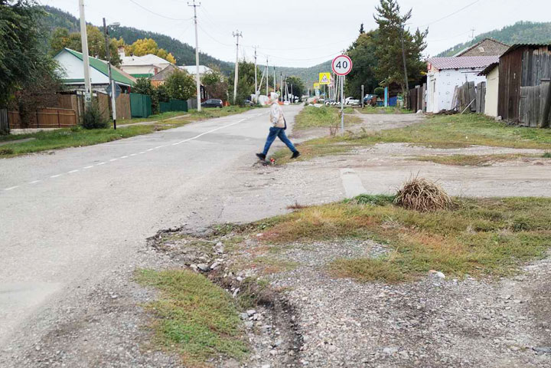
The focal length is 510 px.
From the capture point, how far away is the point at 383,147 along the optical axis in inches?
594

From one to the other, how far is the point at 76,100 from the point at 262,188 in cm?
2909

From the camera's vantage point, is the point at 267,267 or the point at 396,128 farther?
the point at 396,128

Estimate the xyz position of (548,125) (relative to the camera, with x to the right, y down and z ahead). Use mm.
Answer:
(10163, -2181, 19078)

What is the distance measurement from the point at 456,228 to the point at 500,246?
0.67 m

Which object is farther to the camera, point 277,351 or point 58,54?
point 58,54

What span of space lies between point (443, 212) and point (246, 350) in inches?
148

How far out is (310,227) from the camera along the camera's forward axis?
5.87m

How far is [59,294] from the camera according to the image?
423 centimetres

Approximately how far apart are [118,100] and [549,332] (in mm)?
38794

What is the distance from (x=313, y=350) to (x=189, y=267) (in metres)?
2.10

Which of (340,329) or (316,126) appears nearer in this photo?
(340,329)

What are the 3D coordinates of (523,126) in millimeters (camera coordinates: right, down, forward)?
(9963, -2318, 20547)

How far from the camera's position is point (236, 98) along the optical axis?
7356cm

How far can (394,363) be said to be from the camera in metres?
3.13

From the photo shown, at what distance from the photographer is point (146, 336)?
11.2 feet

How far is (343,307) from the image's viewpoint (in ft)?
12.9

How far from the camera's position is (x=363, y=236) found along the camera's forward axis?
561 cm

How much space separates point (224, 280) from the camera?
4781 millimetres

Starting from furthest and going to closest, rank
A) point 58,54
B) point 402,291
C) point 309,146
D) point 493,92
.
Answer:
point 58,54, point 493,92, point 309,146, point 402,291

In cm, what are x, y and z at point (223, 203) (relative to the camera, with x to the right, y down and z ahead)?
(-82, 30, 799)

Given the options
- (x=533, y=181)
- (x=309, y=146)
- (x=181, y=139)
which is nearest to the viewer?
(x=533, y=181)

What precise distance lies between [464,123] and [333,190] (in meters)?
18.6
